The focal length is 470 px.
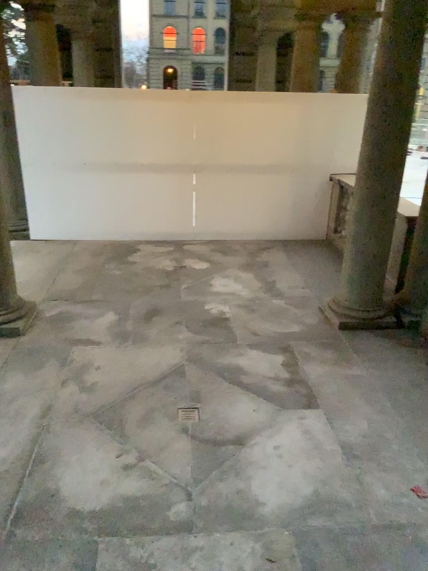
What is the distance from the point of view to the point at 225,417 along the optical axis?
3.37 meters

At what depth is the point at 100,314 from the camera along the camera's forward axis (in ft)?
15.8

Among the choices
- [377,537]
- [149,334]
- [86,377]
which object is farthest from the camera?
[149,334]

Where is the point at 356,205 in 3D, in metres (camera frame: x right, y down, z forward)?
(1.33, -0.69, 4.38)

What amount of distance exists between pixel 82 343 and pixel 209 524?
2.22 meters

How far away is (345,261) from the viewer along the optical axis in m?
4.60

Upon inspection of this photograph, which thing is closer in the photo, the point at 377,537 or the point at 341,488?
the point at 377,537

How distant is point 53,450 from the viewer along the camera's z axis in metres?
3.00

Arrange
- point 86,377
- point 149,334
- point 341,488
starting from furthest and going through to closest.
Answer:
point 149,334 → point 86,377 → point 341,488

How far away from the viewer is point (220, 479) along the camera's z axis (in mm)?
2820

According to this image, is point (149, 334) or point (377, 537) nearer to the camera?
point (377, 537)

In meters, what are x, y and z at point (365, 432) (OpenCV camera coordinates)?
(1.04, 1.04, 3.22)

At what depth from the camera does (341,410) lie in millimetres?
3445

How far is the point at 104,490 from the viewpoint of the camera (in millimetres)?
2715

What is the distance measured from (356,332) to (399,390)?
3.11 feet

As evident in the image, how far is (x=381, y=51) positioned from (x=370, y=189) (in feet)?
3.71

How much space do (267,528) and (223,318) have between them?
248cm

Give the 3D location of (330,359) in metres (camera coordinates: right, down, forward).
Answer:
(1.01, 0.69, 4.10)

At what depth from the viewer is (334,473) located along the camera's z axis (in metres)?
2.88

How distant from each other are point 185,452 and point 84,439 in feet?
2.20

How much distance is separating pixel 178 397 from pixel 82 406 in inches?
27.6

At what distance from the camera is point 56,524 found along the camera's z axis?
8.21 feet
